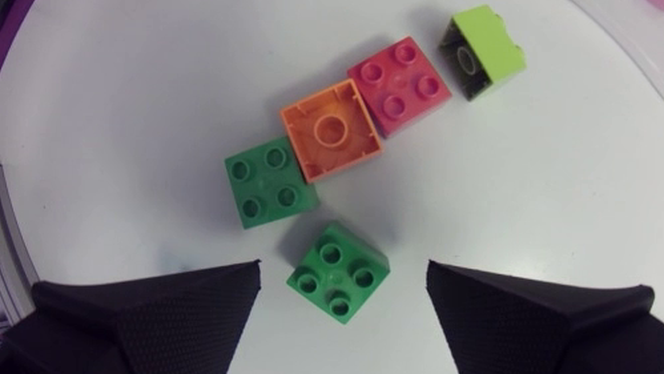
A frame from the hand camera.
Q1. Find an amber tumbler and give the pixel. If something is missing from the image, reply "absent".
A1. absent

Q2. Distance of the dark green brick @ (337, 276) from the lens? If something is missing from the image, reply "absent".
A2. 11.8 centimetres

